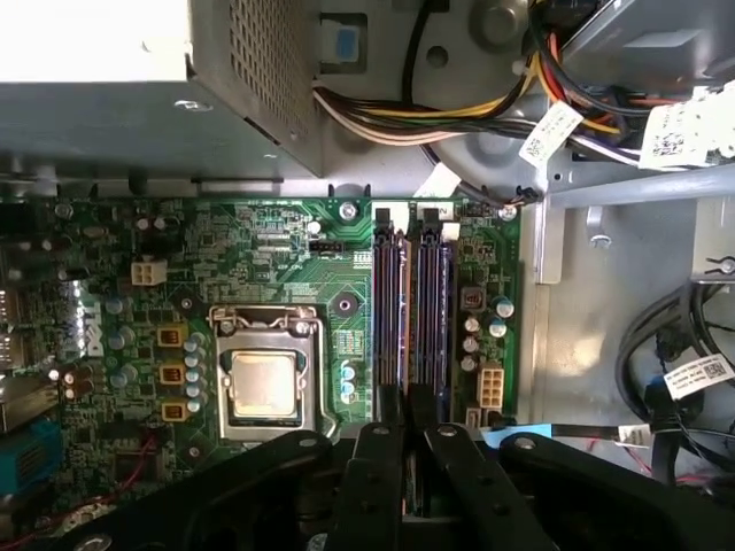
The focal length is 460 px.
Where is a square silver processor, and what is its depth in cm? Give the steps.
Pixel: (264, 373)
Endpoints: (262, 350), (262, 418)
Apparent size = 418 - 350 = 68 px
Physical size ≈ 3.3 cm
Distance = focal length · physical size / apparent size = 460 · 3.3 / 68 = 22.3 cm
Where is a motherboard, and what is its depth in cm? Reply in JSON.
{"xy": [182, 332], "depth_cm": 21.2}
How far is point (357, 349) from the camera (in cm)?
21.5
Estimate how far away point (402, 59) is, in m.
0.207
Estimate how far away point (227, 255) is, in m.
0.211
